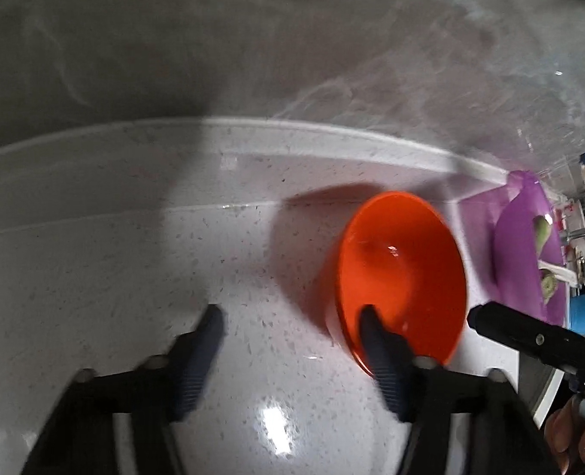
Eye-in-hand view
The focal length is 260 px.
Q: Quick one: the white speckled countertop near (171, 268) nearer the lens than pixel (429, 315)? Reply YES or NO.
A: YES
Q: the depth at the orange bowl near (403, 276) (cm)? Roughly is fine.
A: I'd say 17 centimetres.
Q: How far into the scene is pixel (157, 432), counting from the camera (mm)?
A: Estimated at 47 millimetres.
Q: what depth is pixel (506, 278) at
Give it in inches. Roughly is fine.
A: Estimated at 8 inches.
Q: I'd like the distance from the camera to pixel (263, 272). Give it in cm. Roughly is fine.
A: Around 13 centimetres.
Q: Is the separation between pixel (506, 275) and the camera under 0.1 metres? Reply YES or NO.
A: NO
